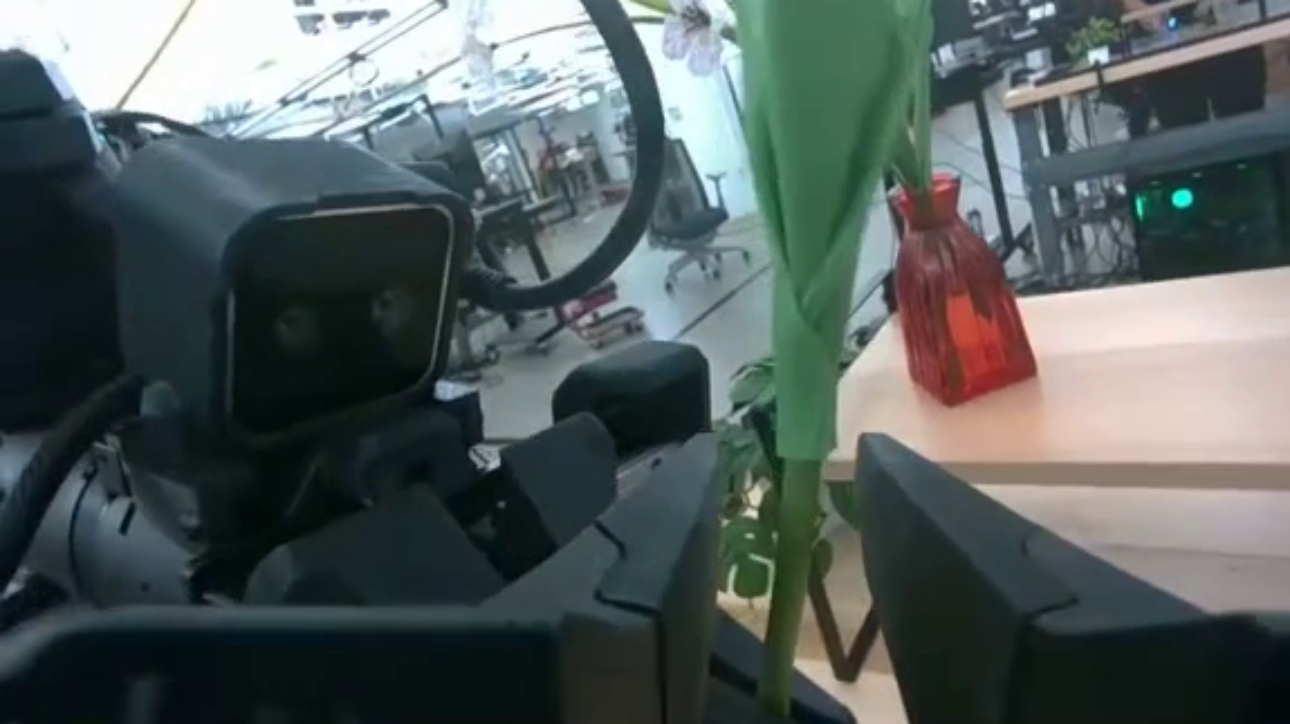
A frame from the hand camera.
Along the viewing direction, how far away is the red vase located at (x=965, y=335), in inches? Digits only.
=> 14.5
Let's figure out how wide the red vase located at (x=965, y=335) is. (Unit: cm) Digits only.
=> 5.5
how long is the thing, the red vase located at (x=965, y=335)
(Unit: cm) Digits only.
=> 9.8
